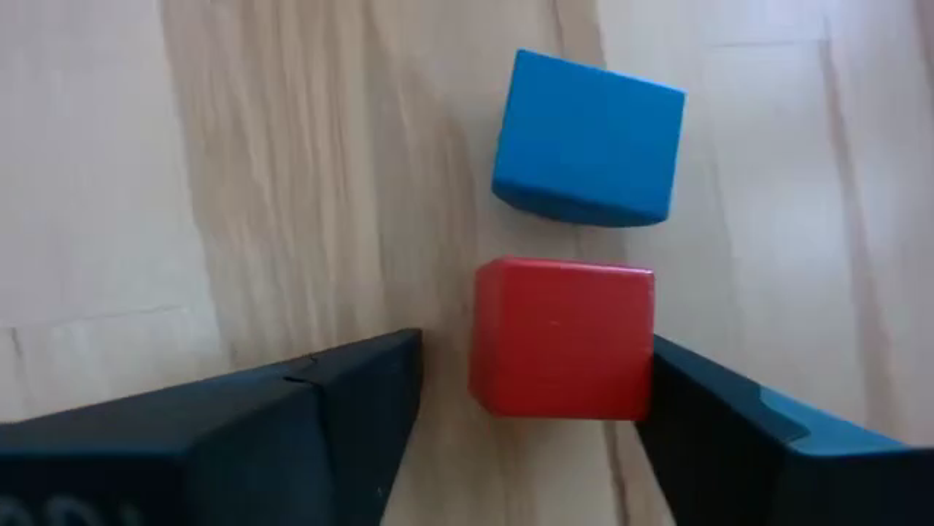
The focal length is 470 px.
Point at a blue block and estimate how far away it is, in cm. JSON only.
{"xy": [591, 119], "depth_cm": 10.1}
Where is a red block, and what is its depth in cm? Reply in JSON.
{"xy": [562, 311], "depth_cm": 8.5}
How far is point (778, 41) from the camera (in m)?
0.137
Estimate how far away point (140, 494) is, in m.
0.036
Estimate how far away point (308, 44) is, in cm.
11.2
